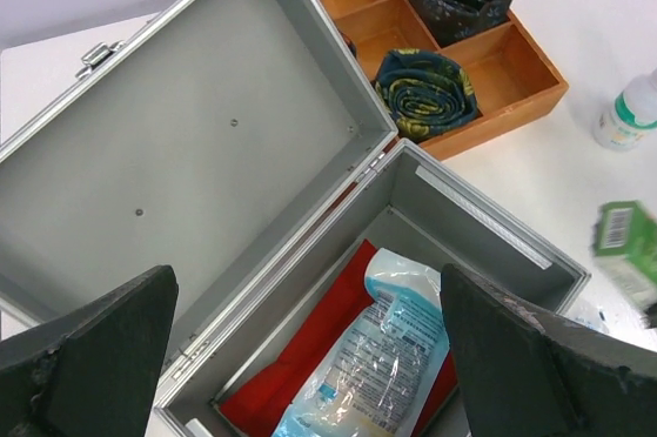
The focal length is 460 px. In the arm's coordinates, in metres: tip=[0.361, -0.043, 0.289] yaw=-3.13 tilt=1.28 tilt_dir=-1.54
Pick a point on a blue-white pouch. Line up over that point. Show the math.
Blue-white pouch: pixel (348, 424)
Where the gripper would land: (326, 349)
Error right in the image ≈ 0.014 m
Error up in the image ≈ -0.051 m
Image right, in the arm's axes = (cos(yaw), sin(yaw)) = (cos(-3.13), sin(-3.13)) = (-1.000, -0.012)
Image up, in the arm's axes = (-sin(yaw), cos(yaw)) = (0.012, -1.000)
Move = error right × image right + error up × image up = 0.014 × (-1.000, -0.012) + (-0.051) × (0.012, -1.000) = (-0.015, 0.051) m
Target = tip + move = (0.361, -0.043) + (-0.015, 0.051) = (0.346, 0.008) m
Length of the move = √((-0.015)² + 0.051²) = 0.053 m
Lined up already (within 0.02 m)? 0.053 ≥ 0.02, so no
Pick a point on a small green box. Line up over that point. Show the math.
Small green box: pixel (636, 251)
Where the gripper would land: (326, 349)
Error right in the image ≈ 0.136 m
Error up in the image ≈ 0.018 m
Image right, in the arm's axes = (cos(yaw), sin(yaw)) = (cos(-3.13), sin(-3.13)) = (-1.000, -0.012)
Image up, in the arm's axes = (-sin(yaw), cos(yaw)) = (0.012, -1.000)
Move = error right × image right + error up × image up = 0.136 × (-1.000, -0.012) + 0.018 × (0.012, -1.000) = (-0.136, -0.020) m
Target = tip + move = (0.361, -0.043) + (-0.136, -0.020) = (0.225, -0.063) m
Length of the move = √((-0.136)² + (-0.020)²) = 0.137 m
Lined up already (within 0.02 m)? 0.137 ≥ 0.02, so no
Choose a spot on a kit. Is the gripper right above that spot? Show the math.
Kit: pixel (220, 146)
Where the gripper would land: (326, 349)
Error right in the image ≈ -0.066 m
Error up in the image ≈ 0.123 m
Image right, in the arm's axes = (cos(yaw), sin(yaw)) = (cos(-3.13), sin(-3.13)) = (-1.000, -0.012)
Image up, in the arm's axes = (-sin(yaw), cos(yaw)) = (0.012, -1.000)
Move = error right × image right + error up × image up = -0.066 × (-1.000, -0.012) + 0.123 × (0.012, -1.000) = (0.067, -0.122) m
Target = tip + move = (0.361, -0.043) + (0.067, -0.122) = (0.428, -0.165) m
Length of the move = √(0.067² + (-0.122)²) = 0.139 m
Lined up (within 0.02 m)? 0.139 ≥ 0.02, so no
